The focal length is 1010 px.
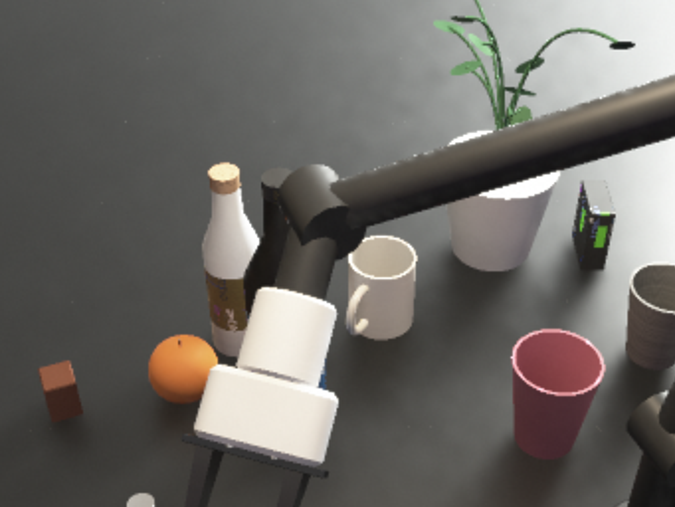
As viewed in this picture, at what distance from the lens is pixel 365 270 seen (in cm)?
117.7

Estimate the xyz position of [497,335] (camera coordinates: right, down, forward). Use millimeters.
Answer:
(185, 95, 1158)

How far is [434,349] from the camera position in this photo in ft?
3.75

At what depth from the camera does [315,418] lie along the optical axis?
2.418 feet

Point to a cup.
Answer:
[555, 371]

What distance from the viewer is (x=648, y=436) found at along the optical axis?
825mm

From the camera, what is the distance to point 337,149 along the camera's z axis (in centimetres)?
145.4

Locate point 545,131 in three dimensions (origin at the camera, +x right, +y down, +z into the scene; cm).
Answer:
(14.5, -8.5, 69.9)

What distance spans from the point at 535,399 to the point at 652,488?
0.477 feet

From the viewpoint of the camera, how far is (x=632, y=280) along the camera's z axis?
3.553 feet

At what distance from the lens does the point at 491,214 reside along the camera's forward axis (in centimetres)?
117.0

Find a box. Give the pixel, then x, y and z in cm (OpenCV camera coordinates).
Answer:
(592, 224), at (30.6, -3.4, 120.0)

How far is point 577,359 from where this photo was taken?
3.314 ft
